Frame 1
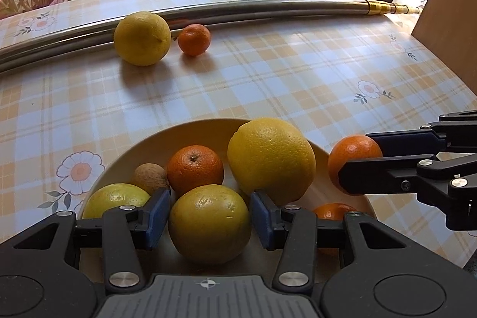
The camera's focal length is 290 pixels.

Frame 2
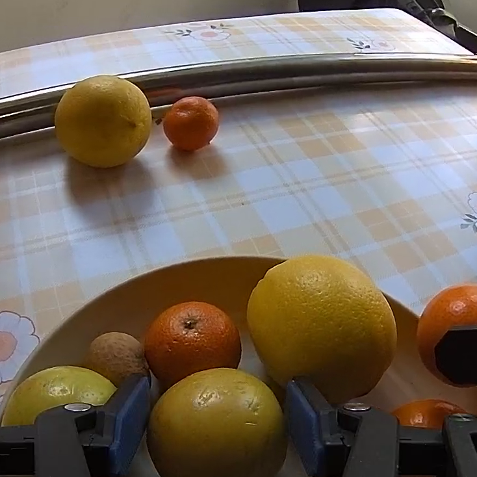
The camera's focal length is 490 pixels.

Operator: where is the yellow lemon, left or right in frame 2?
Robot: Left.
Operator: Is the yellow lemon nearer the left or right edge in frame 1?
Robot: Left.
